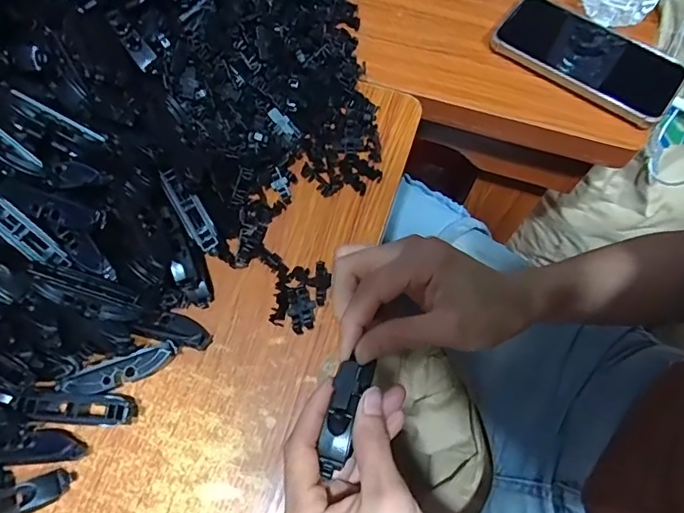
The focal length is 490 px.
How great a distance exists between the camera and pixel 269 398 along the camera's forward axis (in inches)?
13.66

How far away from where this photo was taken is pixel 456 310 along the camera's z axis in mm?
263

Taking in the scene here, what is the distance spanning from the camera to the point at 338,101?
43.3 centimetres

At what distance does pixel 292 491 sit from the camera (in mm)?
232

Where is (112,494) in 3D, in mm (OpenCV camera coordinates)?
(-150, 156, 321)

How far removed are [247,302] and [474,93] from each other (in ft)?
0.927

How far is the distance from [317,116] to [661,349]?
1.225 ft

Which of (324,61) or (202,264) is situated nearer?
(202,264)

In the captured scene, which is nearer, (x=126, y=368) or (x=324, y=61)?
(x=126, y=368)

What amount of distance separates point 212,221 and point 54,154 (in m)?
0.116

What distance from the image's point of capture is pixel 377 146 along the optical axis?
42.1 cm

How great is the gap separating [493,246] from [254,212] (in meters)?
0.289

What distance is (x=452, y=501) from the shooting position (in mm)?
561

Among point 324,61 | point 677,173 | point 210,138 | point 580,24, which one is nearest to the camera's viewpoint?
point 210,138

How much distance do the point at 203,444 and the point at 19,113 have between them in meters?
0.252

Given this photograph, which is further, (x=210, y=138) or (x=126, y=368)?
(x=210, y=138)

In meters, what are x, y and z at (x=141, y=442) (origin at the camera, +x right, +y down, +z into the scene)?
(-0.136, 0.127, 0.333)

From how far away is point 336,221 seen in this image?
39.9 cm

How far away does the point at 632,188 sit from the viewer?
1.967 ft

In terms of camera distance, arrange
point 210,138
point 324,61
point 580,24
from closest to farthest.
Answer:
point 210,138 → point 324,61 → point 580,24

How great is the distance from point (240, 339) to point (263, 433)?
0.069 meters

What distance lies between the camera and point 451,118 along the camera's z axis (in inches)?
18.28

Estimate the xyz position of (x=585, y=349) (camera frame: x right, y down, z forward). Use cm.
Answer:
(24.1, 9.2, 48.6)
